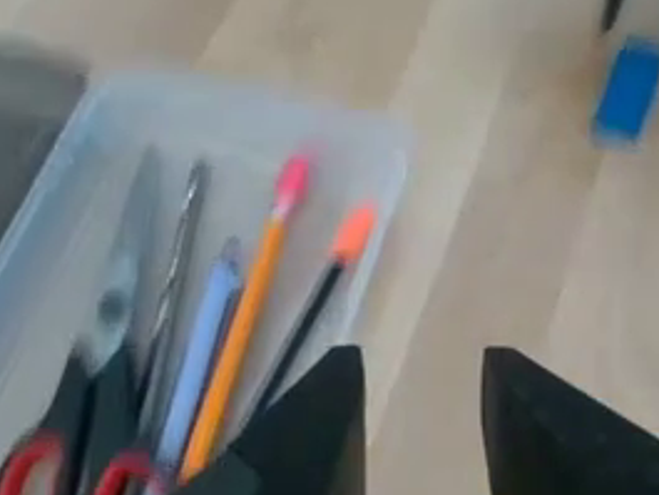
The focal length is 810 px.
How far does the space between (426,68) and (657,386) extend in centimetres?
17.1

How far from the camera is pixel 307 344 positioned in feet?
1.002

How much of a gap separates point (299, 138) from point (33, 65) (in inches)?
4.90

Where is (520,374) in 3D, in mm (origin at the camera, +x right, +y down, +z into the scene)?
(23, 15, 95)

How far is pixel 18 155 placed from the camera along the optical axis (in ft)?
1.159

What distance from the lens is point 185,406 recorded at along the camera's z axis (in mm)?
289

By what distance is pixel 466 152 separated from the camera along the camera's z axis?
0.343 meters

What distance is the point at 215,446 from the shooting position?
29.0 centimetres

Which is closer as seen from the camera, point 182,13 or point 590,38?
point 590,38

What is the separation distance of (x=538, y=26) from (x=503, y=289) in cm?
13.7

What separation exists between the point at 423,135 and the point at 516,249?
2.65 inches

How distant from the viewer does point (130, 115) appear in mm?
339

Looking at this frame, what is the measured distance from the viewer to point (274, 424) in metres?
0.081

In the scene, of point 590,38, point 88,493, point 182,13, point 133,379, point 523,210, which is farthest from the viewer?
point 182,13

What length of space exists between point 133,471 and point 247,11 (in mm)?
225

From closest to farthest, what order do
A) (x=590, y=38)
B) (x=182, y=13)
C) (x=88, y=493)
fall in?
(x=88, y=493)
(x=590, y=38)
(x=182, y=13)

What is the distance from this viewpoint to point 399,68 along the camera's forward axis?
36.8cm

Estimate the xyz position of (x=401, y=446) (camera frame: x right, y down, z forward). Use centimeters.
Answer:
(2.6, 7.1, 28.7)

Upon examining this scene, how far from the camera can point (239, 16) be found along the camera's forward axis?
1.285 feet

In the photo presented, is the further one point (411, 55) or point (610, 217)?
point (411, 55)

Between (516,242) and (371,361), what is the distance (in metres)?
0.076

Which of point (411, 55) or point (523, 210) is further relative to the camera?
point (411, 55)

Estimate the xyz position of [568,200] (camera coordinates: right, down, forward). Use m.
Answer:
(0.098, -0.019, 0.328)
